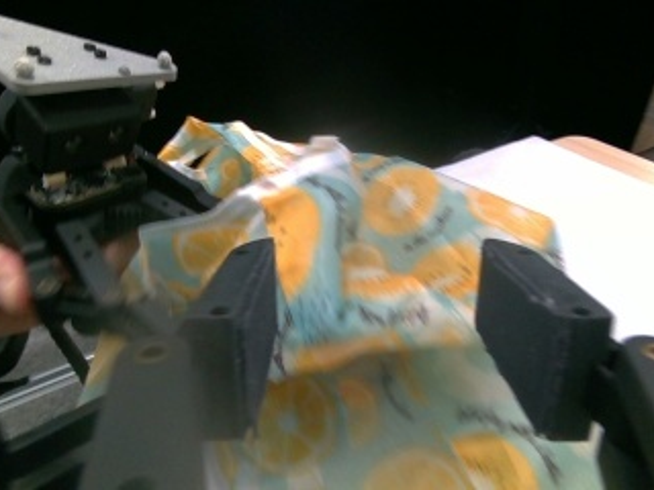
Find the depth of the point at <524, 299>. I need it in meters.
0.081 meters
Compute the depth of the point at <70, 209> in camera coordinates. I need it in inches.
7.7 inches
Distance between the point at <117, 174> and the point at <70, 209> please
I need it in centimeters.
2.8 centimeters
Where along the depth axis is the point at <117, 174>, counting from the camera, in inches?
8.4 inches
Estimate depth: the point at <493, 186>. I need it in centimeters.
46.7 centimeters
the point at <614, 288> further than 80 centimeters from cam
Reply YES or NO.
NO
